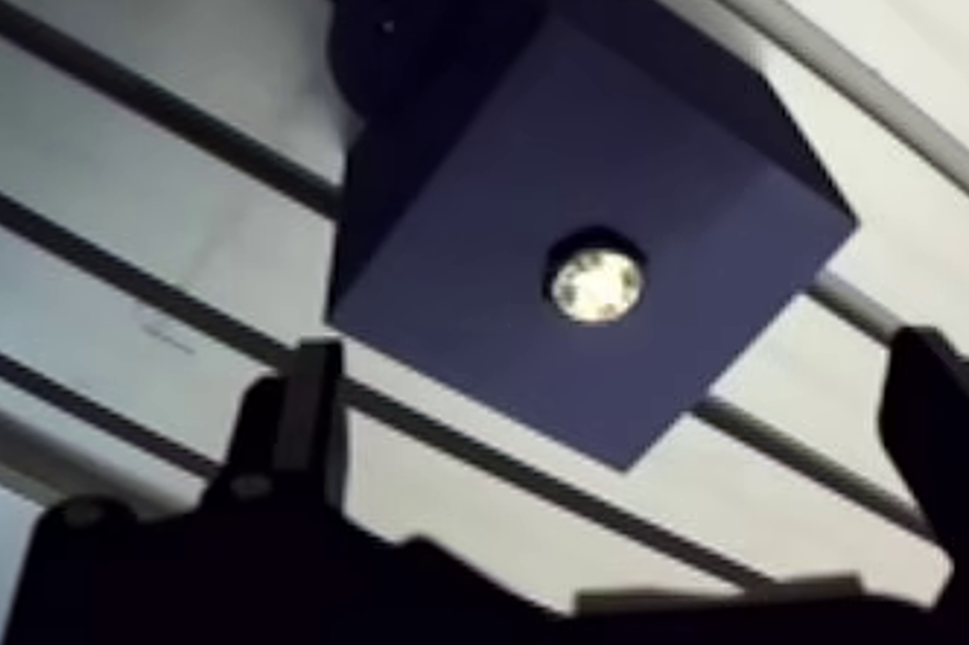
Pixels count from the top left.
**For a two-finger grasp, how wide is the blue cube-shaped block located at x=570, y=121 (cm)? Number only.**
11.0

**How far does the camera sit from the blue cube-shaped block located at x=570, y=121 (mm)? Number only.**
193

